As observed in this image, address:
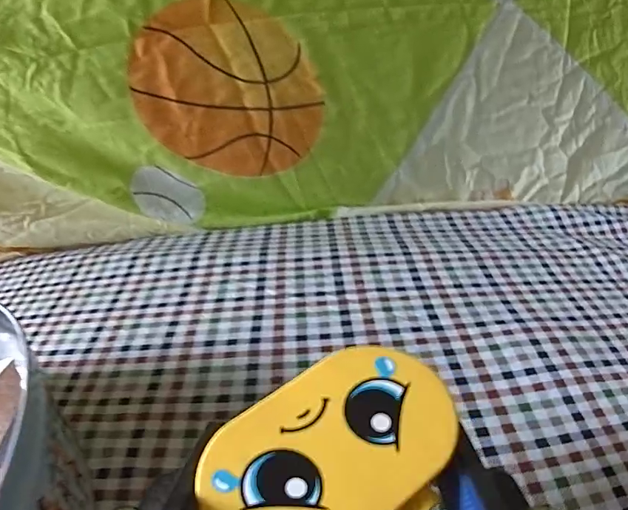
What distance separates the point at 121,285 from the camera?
33.4 centimetres

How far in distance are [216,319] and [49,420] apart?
149mm

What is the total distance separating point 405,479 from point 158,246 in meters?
0.350

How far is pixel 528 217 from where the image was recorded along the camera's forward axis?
40.8cm

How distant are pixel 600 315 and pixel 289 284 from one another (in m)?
0.224

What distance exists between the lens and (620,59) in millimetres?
356

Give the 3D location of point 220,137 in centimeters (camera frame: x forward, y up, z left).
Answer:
(36.0, 9.8, 7.7)

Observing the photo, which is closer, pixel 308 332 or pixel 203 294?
pixel 308 332

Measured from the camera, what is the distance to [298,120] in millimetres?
362

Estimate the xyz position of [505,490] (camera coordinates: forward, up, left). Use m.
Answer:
(0.078, -0.048, -0.040)

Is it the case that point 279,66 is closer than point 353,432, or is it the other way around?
point 353,432

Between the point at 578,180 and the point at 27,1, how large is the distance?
53.9 cm

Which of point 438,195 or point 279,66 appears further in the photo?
point 438,195

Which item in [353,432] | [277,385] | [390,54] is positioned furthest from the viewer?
[390,54]

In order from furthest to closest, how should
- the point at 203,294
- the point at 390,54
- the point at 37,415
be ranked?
the point at 390,54 → the point at 203,294 → the point at 37,415

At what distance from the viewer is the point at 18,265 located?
378 millimetres

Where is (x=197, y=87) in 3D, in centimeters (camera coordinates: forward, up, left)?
(33.4, 13.5, 9.2)

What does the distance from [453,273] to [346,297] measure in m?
0.086

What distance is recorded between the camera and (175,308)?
0.299m

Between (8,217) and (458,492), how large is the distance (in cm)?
44.3

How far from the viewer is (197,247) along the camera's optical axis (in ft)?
1.241

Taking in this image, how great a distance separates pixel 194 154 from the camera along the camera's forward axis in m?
0.367

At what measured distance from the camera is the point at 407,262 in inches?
13.33
